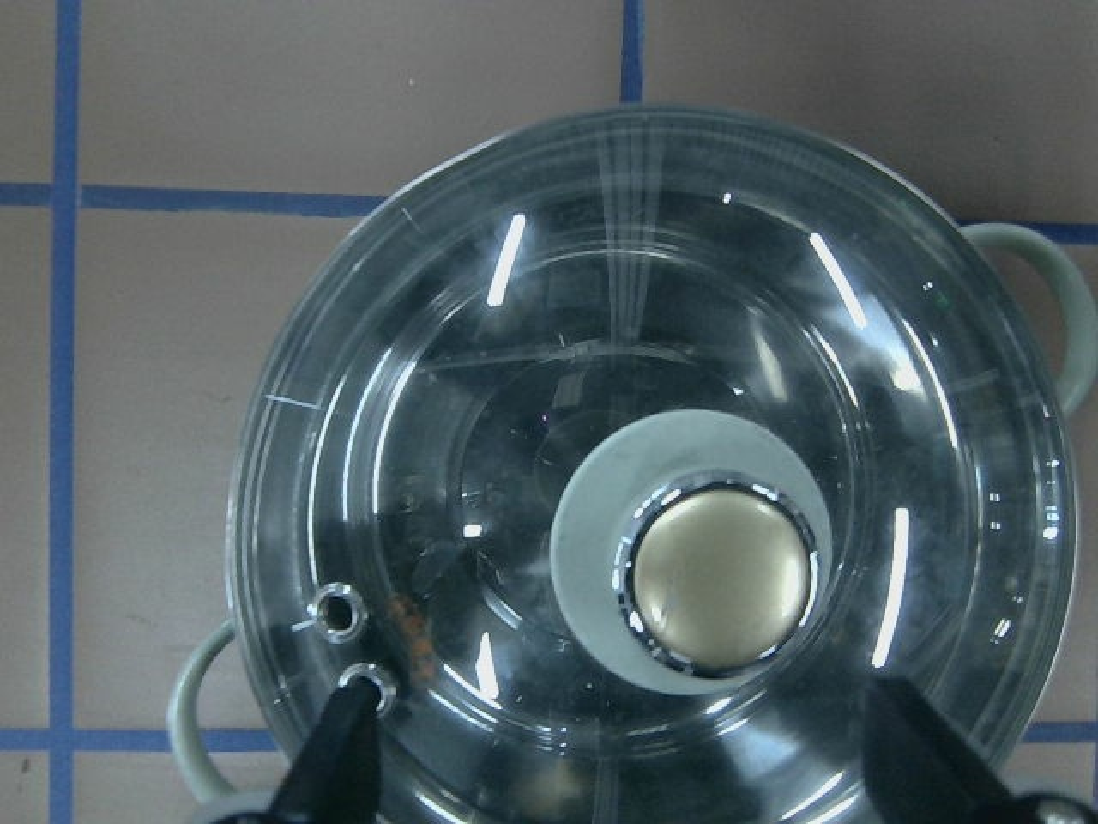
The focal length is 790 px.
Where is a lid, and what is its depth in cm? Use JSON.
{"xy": [654, 433], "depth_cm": 17.7}
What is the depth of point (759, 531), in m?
0.163
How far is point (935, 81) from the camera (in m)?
0.363
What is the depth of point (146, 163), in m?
0.341
